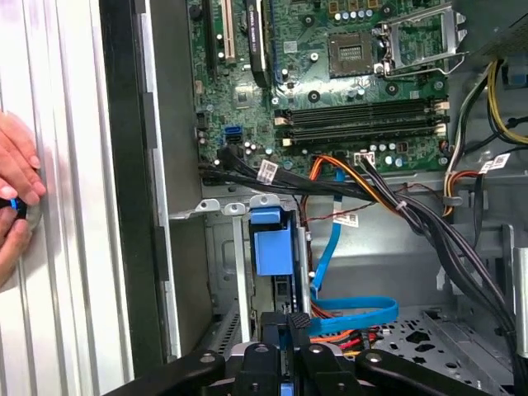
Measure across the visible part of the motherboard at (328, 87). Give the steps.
Real size ≈ 25.0 cm
Endpoints: (194, 87), (447, 87)
Size in pixels = 447 − 194 = 253 px
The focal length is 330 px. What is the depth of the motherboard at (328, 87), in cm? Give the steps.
Distance = focal length × real size / size in pixels = 330 × 25.0 / 253 = 32.6 cm
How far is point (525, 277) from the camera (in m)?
0.176
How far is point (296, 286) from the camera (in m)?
0.205
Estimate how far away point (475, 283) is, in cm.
21.6
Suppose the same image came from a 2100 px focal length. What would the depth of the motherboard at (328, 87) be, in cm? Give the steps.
Distance = focal length × real size / size in pixels = 2100 × 25.0 / 253 = 207.5 cm
